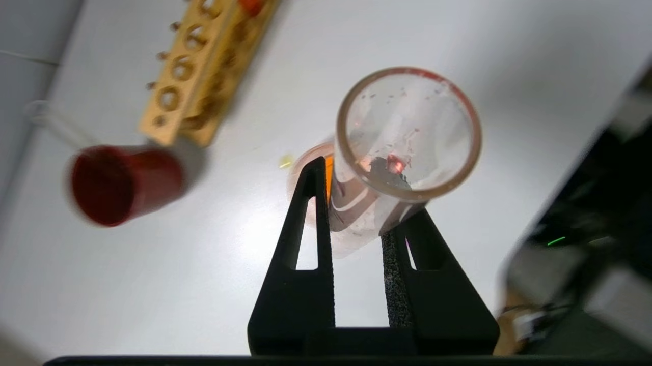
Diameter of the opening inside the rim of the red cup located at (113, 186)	7.4 cm
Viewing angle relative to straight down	11 degrees
